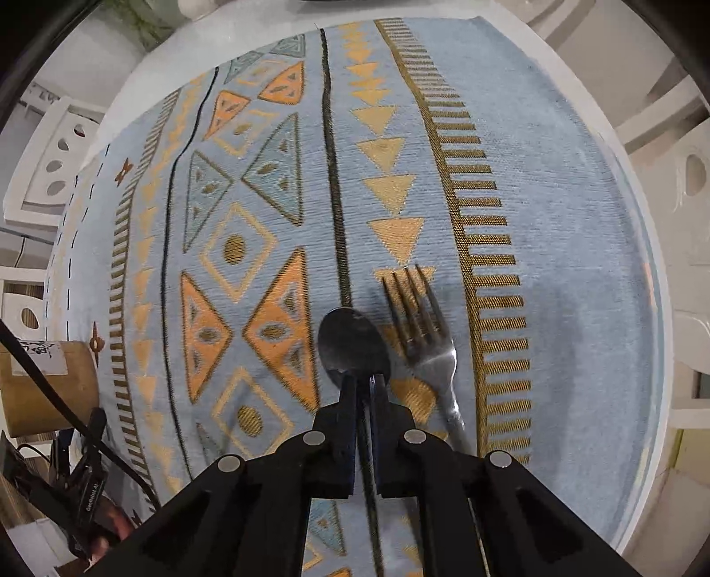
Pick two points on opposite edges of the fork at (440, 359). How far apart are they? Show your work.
Actual size: about 2.2 cm
Opposite edges: (413, 371), (456, 353)
Size in pixels = sqrt((456 - 413)^2 + (371 - 353)^2) = 47 px
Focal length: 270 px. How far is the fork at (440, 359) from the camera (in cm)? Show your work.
Depth = focal length * actual size / size in pixels = 270 * 2.2 / 47 = 12.6 cm
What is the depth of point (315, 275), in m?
0.139
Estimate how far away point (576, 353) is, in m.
0.110
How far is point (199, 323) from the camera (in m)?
0.151
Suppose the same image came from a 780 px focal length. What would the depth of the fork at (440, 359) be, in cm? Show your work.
Depth = focal length * actual size / size in pixels = 780 * 2.2 / 47 = 36.5 cm
